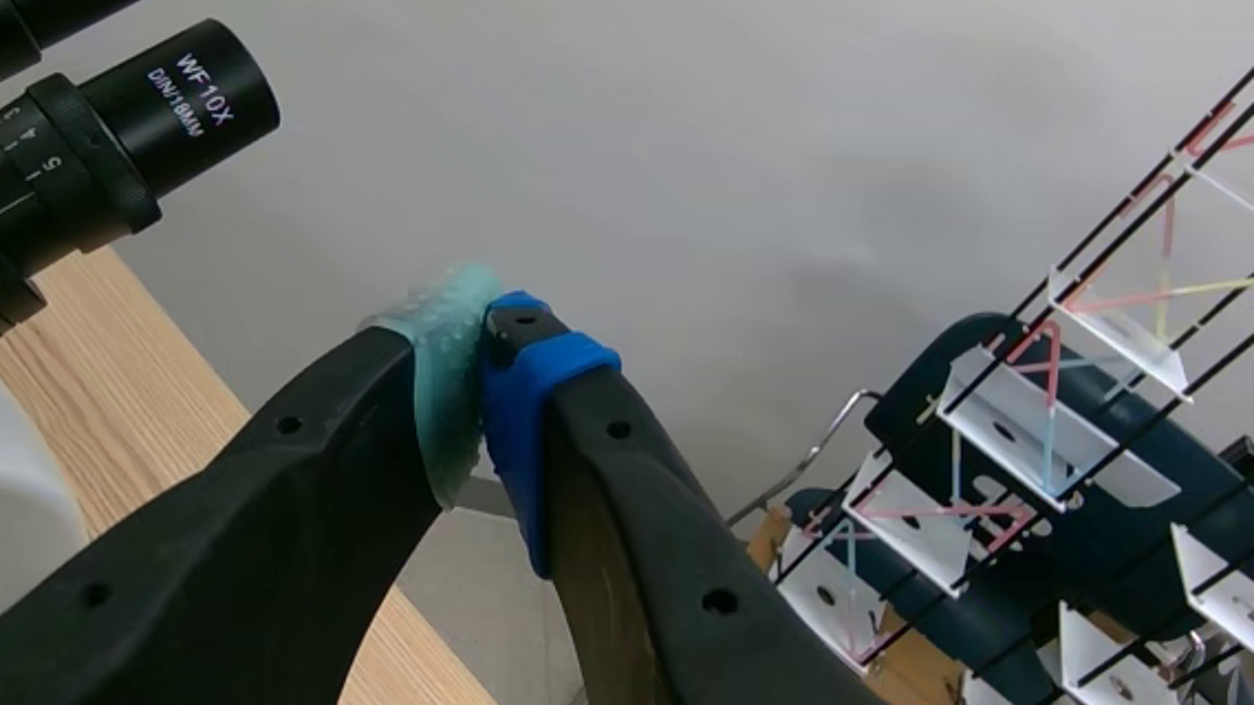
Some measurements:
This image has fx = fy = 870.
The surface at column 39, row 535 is 21.7 centimeters above the table.
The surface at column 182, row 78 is 36.0 centimeters above the table.
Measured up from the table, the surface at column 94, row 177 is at 34.3 centimeters.
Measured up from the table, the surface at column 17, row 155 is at 34.3 centimeters.
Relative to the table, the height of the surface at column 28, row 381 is 0.0 centimeters.
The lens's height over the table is 45.8 centimeters.
